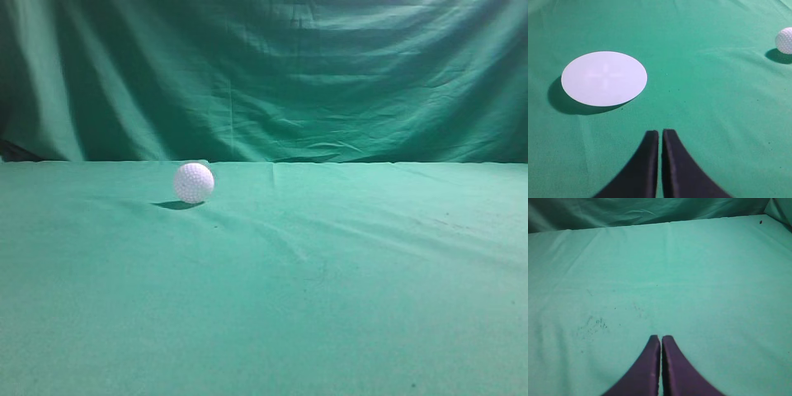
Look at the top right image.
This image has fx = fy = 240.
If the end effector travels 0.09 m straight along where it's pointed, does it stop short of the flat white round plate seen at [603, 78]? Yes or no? Yes.
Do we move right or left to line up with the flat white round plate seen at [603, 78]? Left.
